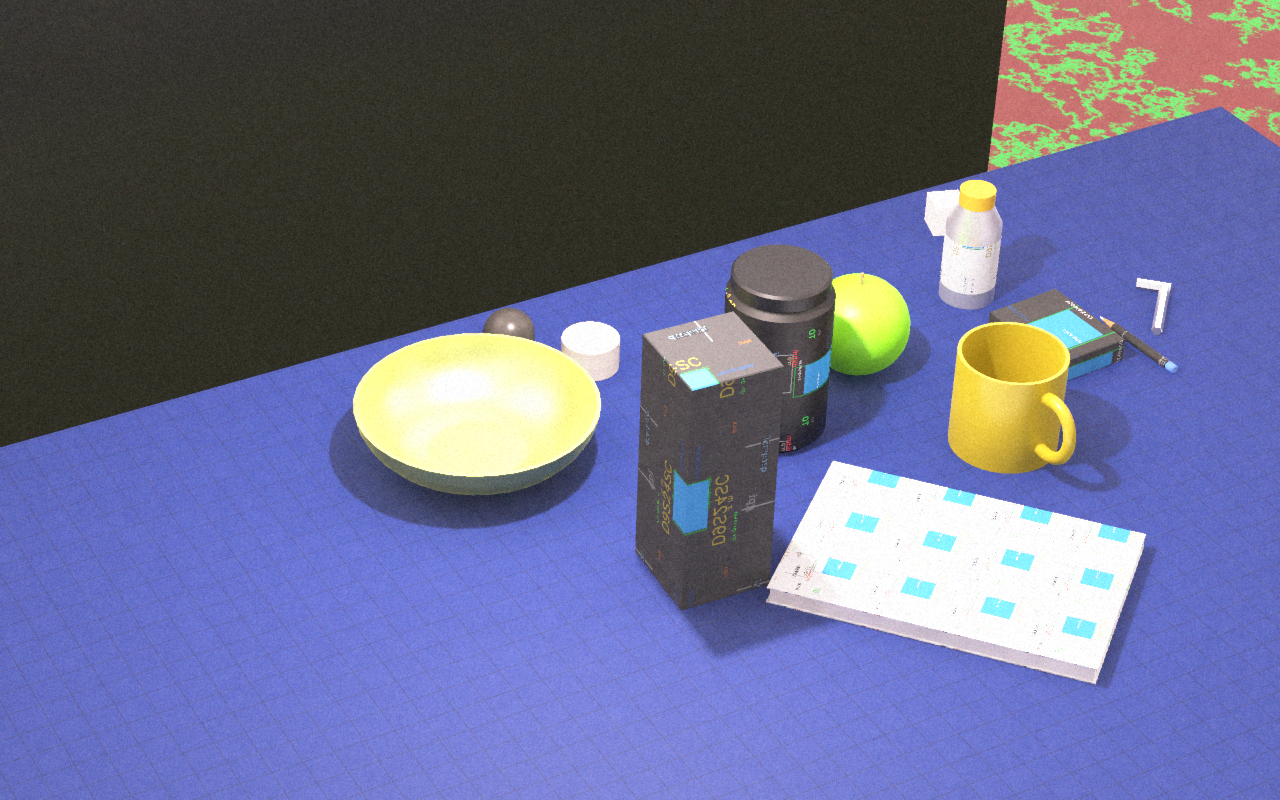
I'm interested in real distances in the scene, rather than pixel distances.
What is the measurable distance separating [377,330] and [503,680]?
856mm

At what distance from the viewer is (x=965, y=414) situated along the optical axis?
2.169 metres

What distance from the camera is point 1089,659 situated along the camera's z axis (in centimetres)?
197.8

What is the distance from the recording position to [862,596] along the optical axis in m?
2.029

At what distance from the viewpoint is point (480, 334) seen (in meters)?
2.227

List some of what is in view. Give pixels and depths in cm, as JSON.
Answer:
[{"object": "pen", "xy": [1142, 346], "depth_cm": 231.6}, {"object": "cylinder", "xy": [593, 348], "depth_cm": 225.4}]

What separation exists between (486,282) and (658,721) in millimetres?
944

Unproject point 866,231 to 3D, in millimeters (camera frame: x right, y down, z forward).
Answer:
(198, -148, 2464)

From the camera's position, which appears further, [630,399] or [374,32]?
[374,32]

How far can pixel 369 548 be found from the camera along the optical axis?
6.825ft

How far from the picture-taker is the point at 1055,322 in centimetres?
231.5

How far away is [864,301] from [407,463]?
40.2 centimetres

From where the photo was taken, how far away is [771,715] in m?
1.942

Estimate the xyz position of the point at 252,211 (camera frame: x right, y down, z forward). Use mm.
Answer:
(-360, -175, 2612)

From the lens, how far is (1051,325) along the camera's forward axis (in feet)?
7.583

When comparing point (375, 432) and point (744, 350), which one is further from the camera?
point (375, 432)

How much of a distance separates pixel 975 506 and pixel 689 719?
318 mm

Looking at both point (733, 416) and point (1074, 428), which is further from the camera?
point (1074, 428)
